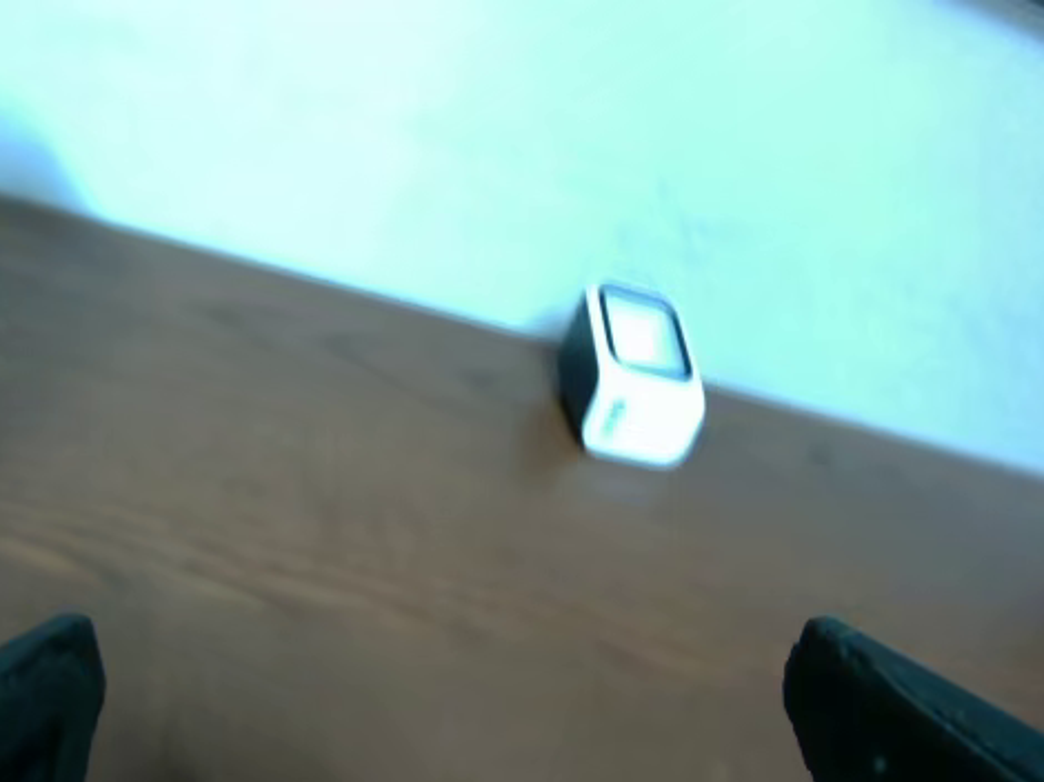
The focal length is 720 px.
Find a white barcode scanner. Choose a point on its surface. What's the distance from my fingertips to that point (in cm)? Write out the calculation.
Where the fingertips would meet: at (432, 656), depth ~ 9.5 cm
White barcode scanner: at (629, 378), depth ~ 49.2 cm
Forward = object depth - fingertip depth = 49.2 - 9.5 = 39.7 cm
Right of the fingertips ~ 13.1 cm
Down from the fingertips ~ -4.9 cm
Straight-line distance = sqrt(forward**2 + right**2 + down**2) = sqrt(39.7**2 + 13.1**2 + (-4.9)**2) = 42.1 cm
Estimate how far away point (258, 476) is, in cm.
39.3
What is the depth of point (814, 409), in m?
0.719
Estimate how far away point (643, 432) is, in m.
0.511
